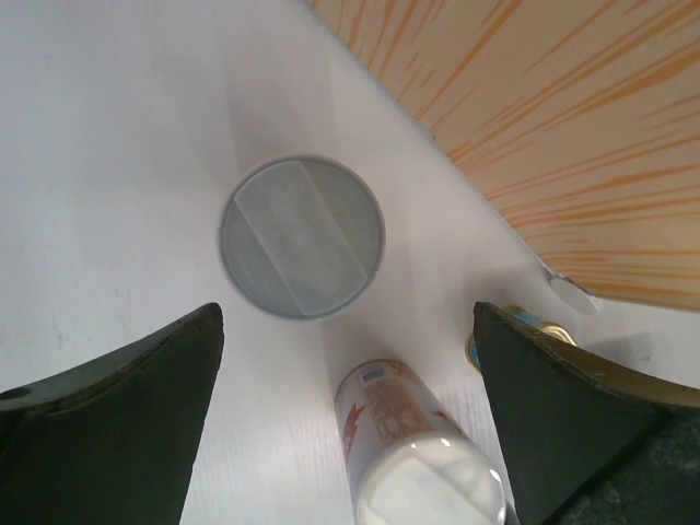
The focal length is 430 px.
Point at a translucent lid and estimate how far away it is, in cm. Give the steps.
Pixel: (302, 229)
Edge pixels: (221, 237), (383, 237)
Apparent size = 383 − 221 = 162 px
Actual size ≈ 6.3 cm
Distance = focal length × actual size ÷ apparent size = 430 × 6.3 ÷ 162 = 16.7 cm
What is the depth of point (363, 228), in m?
0.167
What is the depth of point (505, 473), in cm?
31.4
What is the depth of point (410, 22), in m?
0.203
